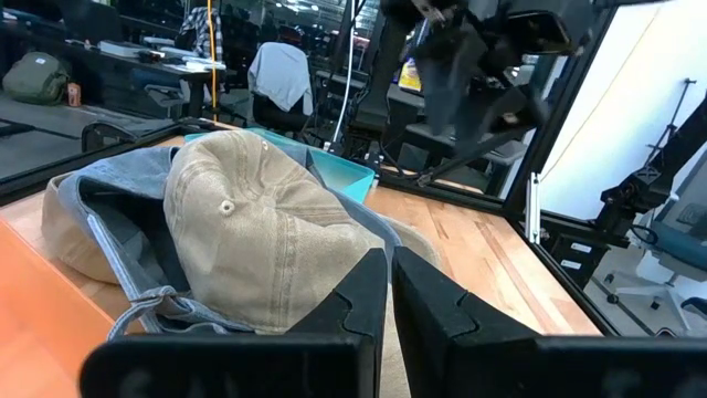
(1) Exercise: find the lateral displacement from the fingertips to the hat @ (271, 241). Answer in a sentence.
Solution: Relative to the jaws, the side-to-side position of the hat @ (271, 241) is 2.3 in to the left.
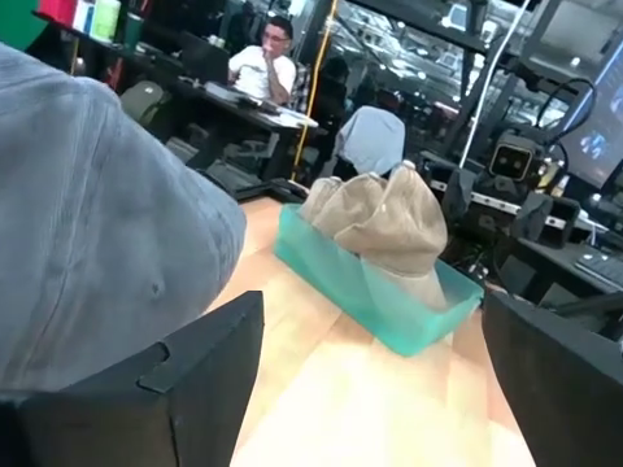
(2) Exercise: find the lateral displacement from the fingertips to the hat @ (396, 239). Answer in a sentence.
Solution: Relative to the jaws, the side-to-side position of the hat @ (396, 239) is 2.7 in to the right.
